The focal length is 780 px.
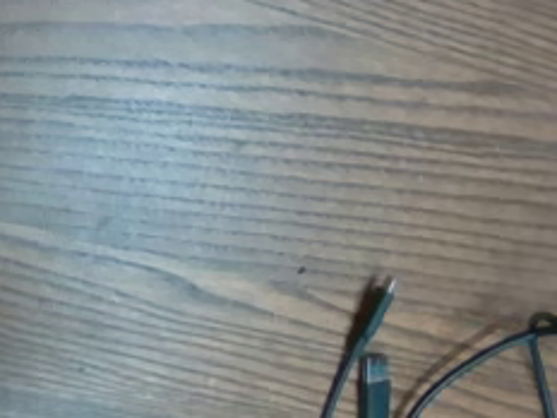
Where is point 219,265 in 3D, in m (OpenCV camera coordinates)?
(-0.028, 0.027, 0.367)

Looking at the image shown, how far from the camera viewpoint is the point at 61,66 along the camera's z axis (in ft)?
1.105

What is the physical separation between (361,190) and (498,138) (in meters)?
0.078

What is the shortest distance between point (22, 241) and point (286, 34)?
0.505 ft

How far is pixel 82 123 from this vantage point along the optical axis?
0.341m

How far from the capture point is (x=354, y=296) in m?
0.393

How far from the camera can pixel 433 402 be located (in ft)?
1.353

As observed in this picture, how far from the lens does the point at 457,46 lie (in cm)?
41.0

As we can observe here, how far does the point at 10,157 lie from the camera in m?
0.329

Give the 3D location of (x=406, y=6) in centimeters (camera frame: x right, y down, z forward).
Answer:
(5.8, -9.5, 39.9)

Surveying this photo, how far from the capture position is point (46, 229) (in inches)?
13.21

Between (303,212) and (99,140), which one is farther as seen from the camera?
(303,212)

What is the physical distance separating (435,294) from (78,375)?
0.183 m

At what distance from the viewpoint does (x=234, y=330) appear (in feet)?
1.215

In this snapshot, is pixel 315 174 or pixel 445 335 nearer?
pixel 315 174

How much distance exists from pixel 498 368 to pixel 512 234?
0.069 m

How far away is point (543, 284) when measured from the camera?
0.434 metres

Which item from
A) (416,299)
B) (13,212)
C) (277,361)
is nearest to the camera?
(13,212)

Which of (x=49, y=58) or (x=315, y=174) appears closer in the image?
(x=49, y=58)

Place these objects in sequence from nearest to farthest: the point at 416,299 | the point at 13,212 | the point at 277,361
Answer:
the point at 13,212
the point at 277,361
the point at 416,299

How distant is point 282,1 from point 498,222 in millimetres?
156

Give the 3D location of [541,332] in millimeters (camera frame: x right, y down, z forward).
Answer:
(132, 65, 432)

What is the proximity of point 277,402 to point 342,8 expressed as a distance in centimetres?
18.9
